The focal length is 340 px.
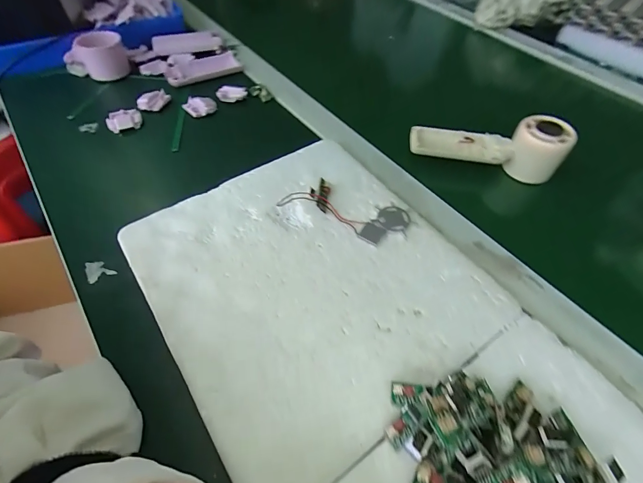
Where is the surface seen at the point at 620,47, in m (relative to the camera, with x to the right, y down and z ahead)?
(0.483, -0.314, 0.557)

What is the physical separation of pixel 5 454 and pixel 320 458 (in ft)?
0.560

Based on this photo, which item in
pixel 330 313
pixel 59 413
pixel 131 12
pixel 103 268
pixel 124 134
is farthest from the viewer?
pixel 131 12

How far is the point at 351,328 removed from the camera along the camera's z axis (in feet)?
0.878

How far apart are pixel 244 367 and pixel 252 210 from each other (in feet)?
0.489

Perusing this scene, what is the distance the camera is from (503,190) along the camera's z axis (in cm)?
42.3

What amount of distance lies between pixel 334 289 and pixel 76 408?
18.8 cm

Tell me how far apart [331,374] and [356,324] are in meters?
0.044

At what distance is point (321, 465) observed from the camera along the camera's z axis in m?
0.220

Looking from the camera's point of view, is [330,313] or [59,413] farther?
[330,313]

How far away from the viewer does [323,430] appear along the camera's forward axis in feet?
0.755

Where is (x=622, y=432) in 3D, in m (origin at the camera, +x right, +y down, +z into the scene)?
(0.204, 0.129, 0.232)

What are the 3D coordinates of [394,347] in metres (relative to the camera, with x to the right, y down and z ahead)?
(0.055, 0.080, 0.259)

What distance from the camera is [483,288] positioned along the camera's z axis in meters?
0.289

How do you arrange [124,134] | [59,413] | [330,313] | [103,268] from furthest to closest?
[124,134]
[103,268]
[330,313]
[59,413]

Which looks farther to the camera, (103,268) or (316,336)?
(103,268)

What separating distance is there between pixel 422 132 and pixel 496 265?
0.571ft

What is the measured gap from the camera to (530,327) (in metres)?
0.275

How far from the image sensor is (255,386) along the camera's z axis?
0.794 ft

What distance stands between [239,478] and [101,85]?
20.17 inches

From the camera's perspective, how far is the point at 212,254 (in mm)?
305

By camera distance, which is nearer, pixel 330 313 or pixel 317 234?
pixel 330 313

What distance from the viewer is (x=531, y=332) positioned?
0.272 metres
